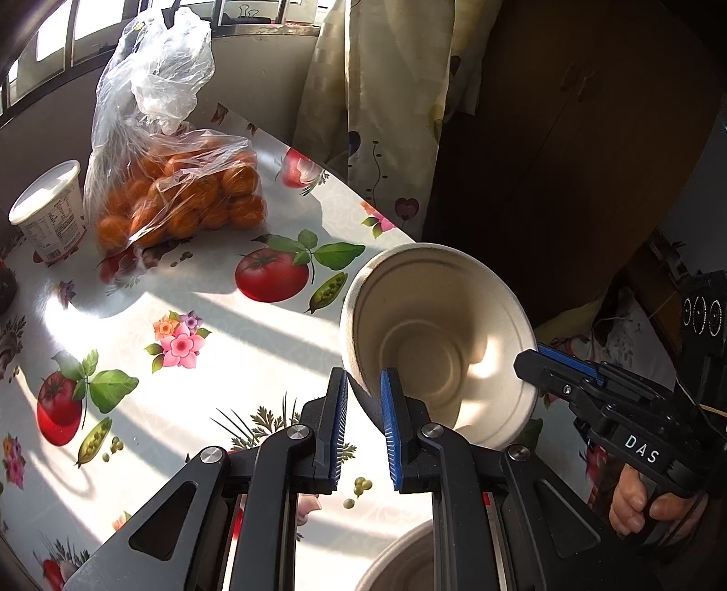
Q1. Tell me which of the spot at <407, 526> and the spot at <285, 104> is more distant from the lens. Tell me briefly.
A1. The spot at <285, 104> is farther.

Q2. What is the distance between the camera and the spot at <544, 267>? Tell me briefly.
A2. 74.9 centimeters.

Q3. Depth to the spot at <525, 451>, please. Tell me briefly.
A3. Looks like 6.3 centimeters.

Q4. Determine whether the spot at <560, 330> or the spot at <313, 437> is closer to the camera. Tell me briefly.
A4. The spot at <313, 437>, I think.

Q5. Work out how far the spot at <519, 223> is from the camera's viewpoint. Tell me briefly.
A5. About 75.0 centimeters.

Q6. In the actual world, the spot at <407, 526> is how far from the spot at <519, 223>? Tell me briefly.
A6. I get 84.4 centimeters.

